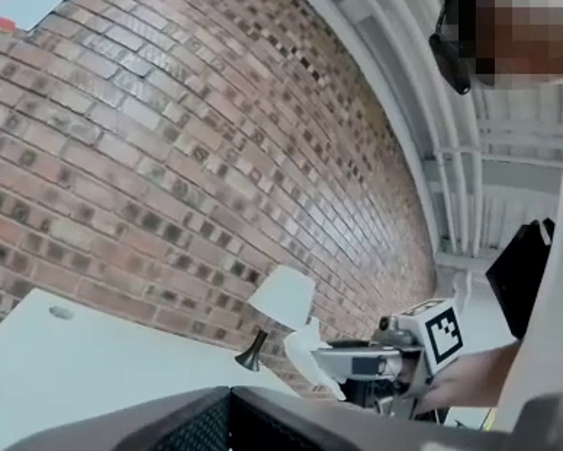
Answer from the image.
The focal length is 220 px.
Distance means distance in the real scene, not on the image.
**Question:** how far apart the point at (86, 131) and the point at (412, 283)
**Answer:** Around 2.609 metres

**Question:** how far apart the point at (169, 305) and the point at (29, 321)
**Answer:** Around 0.388 metres

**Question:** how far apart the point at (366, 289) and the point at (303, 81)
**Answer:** Around 1.193 metres

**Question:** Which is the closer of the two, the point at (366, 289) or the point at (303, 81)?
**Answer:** The point at (303, 81)

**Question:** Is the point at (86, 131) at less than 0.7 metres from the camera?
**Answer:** Yes

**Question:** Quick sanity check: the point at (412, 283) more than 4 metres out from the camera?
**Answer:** No

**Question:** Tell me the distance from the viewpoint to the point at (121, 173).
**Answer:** Around 0.476 metres

